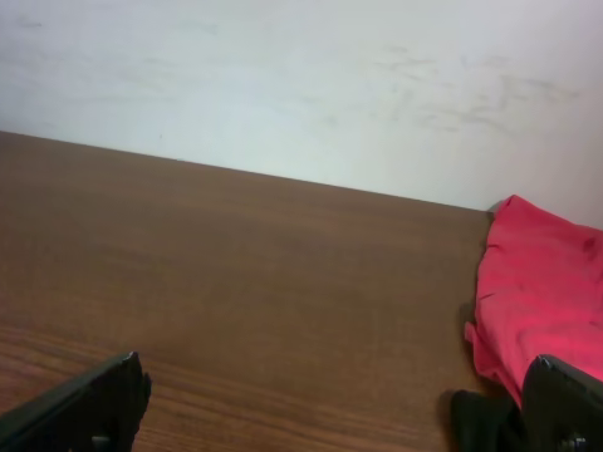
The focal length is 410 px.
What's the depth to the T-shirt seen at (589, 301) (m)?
Around 0.390 m
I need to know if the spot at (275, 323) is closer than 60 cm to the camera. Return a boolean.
True
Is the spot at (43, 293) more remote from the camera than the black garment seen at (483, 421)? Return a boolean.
True
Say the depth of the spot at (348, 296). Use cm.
Around 39.7 cm
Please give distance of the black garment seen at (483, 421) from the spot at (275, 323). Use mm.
Around 179 mm
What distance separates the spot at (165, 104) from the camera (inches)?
Around 24.8 in
